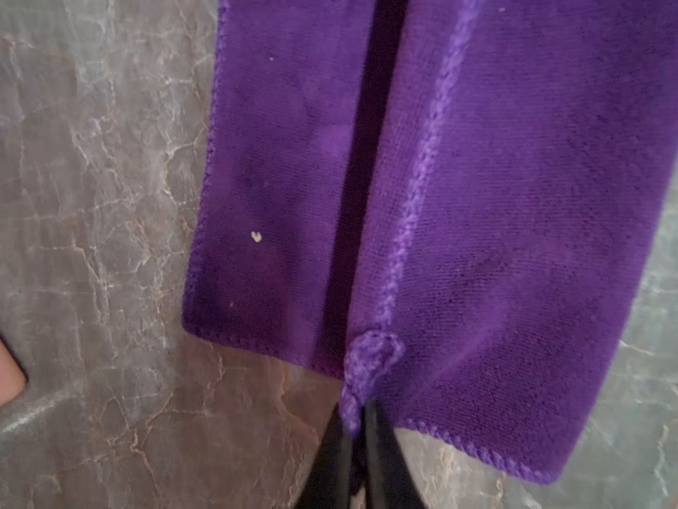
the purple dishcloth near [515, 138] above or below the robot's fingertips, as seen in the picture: above
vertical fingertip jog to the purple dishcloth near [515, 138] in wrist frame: up by 8 centimetres
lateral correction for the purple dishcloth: right
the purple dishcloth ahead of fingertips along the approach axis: 4 centimetres
